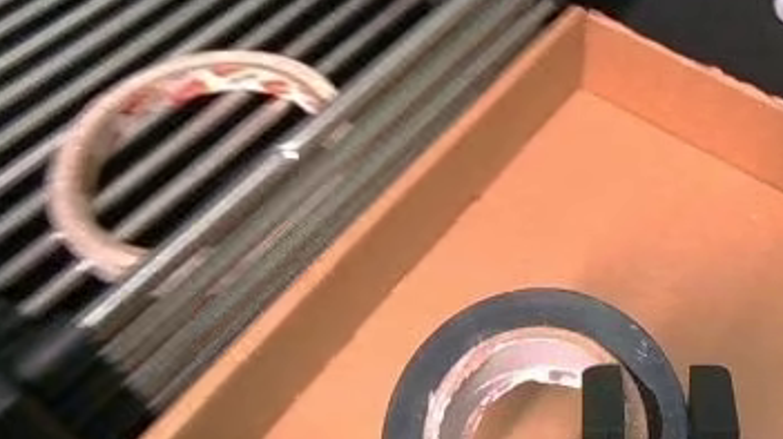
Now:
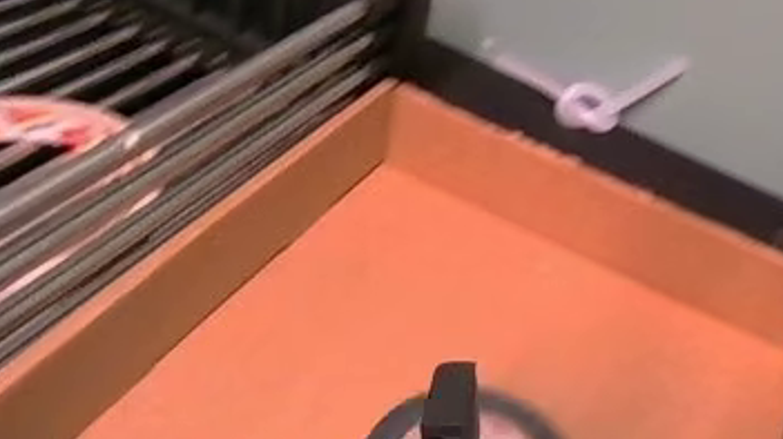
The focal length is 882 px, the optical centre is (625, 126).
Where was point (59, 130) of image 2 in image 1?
[262, 81]
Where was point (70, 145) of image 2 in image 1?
[274, 95]
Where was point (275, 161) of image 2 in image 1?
[455, 122]
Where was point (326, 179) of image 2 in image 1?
[515, 124]
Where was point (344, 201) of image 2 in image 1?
[539, 138]
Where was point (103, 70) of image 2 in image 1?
out of view
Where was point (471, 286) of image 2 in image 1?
[670, 240]
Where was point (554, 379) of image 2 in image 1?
[755, 358]
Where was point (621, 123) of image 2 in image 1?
out of view
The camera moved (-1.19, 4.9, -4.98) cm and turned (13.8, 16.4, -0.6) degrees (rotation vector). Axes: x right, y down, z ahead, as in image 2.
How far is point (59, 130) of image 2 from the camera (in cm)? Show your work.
Match in image 1: (262, 81)
Lens distortion: small
Without the rotation = (262, 81) rotated by (-13.8, -16.4, 0.6) degrees = (-96, 303)
Parallax in y = 303 − 130 = 173 px
Pixels from centre = 303 − 126 = 177 px
Depth = (focal length × move down − pixels from centre × move ahead) ÷ parallax = (882 × 4.9 − 177 × (-4.98)) ÷ 173 = (4321.8 − (-881.46)) ÷ 173 = 5203.26 ÷ 173 = 30.1 cm
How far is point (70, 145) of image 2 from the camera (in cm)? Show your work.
Match in image 1: (274, 95)
Lens distortion: small
Without the rotation = (274, 95) rotated by (-13.8, -16.4, 0.6) degrees = (-81, 320)
Parallax in y = 320 − 145 = 175 px
Pixels from centre = 320 − 126 = 194 px
Depth = (focal length × move down − pixels from centre × move ahead) ÷ parallax = (882 × 4.9 − 194 × (-4.98)) ÷ 175 = (4321.8 − (-966.12)) ÷ 175 = 5287.92 ÷ 175 = 30.2 cm
